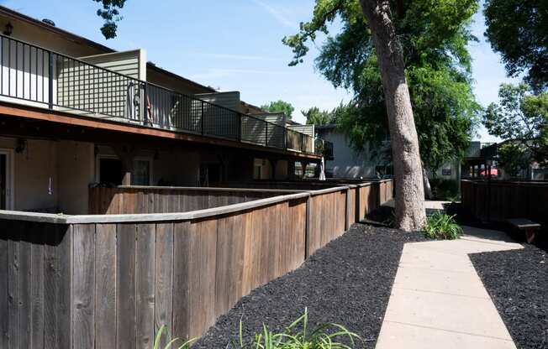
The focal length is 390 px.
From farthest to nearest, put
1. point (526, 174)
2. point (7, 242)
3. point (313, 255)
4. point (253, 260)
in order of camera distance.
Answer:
point (526, 174)
point (313, 255)
point (253, 260)
point (7, 242)

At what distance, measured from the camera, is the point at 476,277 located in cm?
578

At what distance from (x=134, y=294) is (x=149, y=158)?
12.0 m

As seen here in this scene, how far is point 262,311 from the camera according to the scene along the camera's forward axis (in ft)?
12.6

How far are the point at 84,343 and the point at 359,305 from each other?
282 centimetres

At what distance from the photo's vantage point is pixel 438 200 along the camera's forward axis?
79.1 ft

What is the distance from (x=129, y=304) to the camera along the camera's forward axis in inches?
109

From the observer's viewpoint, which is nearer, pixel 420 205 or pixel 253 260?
pixel 253 260

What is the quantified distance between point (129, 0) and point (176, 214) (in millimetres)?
7640

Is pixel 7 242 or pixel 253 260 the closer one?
pixel 7 242

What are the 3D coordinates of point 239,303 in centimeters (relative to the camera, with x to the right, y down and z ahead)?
(-34, 130, 396)

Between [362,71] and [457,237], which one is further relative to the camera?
[362,71]

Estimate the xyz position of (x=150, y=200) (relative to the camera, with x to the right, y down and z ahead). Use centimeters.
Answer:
(-271, 58, 858)

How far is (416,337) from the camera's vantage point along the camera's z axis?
143 inches

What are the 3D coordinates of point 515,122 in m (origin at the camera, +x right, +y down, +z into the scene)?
(18.96, -4.06, 30.73)

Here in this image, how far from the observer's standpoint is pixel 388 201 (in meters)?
18.0

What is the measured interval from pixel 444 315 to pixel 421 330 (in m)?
0.57

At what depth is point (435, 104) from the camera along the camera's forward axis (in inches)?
773

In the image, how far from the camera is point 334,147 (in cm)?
3488

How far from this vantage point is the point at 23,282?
2793mm

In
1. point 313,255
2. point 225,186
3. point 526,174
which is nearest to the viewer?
point 313,255

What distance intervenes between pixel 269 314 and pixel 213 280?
747 mm

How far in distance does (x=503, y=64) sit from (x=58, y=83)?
573 inches
